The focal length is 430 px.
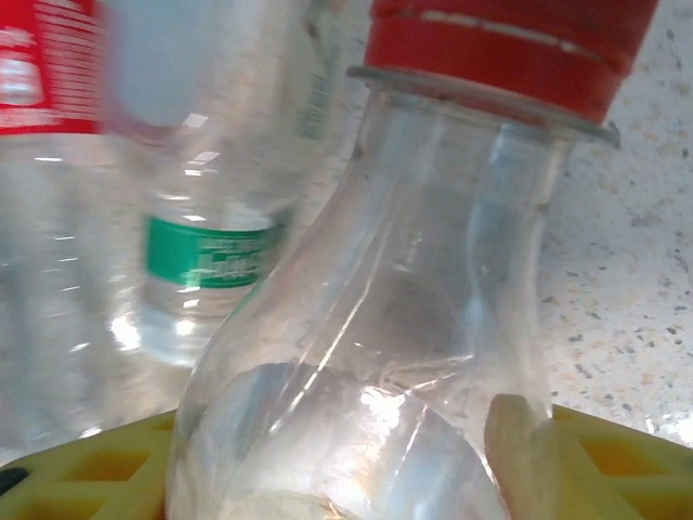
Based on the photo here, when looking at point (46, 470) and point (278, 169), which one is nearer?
point (46, 470)

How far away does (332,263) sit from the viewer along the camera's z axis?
0.503 ft

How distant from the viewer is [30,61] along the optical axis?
0.129 meters

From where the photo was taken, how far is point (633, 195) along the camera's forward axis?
0.116 m

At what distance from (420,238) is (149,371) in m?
0.149

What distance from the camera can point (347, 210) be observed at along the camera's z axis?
15.0 cm

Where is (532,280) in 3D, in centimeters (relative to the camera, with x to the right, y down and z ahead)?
(5.6, 0.5, 12.9)

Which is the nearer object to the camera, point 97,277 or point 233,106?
point 233,106

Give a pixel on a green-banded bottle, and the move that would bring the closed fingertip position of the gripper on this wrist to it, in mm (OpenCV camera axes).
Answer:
(206, 255), offset (-44, -37, 33)

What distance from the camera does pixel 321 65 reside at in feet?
0.487

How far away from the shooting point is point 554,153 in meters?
0.122

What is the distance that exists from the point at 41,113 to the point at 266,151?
0.072 m

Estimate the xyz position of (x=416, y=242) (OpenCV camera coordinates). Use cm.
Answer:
(2.3, -0.7, 14.1)

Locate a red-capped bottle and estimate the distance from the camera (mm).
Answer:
[433, 282], 141 mm

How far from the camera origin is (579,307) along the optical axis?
0.125 m

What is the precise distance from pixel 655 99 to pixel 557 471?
0.102 meters

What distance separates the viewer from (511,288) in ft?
0.434

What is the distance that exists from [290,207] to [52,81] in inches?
3.34

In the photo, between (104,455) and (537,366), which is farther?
(537,366)
